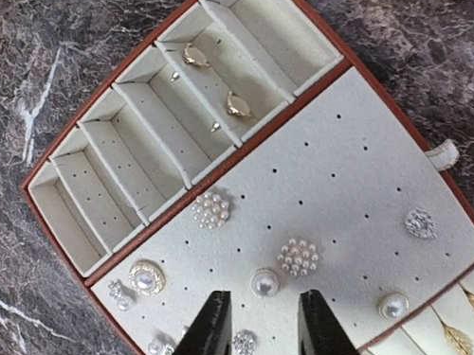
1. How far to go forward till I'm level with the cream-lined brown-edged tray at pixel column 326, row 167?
roughly 3.2 centimeters
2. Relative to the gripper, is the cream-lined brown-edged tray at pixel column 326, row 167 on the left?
no
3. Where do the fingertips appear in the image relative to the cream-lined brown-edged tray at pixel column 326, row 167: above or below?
below
